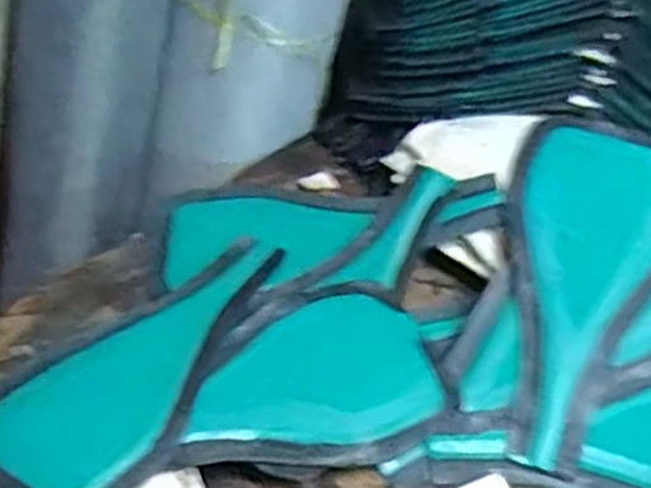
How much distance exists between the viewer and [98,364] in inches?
17.27

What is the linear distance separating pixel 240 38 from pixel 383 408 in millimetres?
255

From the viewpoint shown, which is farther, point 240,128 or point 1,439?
point 240,128

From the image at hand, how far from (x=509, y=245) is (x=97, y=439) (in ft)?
0.833

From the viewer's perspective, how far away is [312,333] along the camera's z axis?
455mm

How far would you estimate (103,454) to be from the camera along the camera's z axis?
38.7 centimetres

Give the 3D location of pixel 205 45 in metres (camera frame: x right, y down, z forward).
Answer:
(-0.079, -0.130, 0.550)

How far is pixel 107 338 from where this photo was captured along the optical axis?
0.455m

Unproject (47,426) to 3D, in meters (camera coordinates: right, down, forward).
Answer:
(-0.134, 0.088, 0.400)

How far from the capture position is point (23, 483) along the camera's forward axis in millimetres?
371

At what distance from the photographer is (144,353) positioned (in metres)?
0.442

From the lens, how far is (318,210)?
544 mm

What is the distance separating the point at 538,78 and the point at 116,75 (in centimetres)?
27.0

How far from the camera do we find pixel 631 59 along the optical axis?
52.2cm

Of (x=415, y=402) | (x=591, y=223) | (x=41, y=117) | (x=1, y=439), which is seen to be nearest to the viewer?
(x=1, y=439)

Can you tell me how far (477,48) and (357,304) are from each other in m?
0.186

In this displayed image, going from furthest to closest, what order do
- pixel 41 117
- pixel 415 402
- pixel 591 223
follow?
pixel 41 117, pixel 591 223, pixel 415 402

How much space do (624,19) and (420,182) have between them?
6.03 inches

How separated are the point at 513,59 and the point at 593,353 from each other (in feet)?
0.629

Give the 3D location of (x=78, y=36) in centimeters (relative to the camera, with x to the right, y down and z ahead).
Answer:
(-16.3, -13.7, 54.9)

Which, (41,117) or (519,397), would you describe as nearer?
(519,397)

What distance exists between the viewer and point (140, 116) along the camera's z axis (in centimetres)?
56.8

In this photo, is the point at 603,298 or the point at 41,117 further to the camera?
the point at 41,117
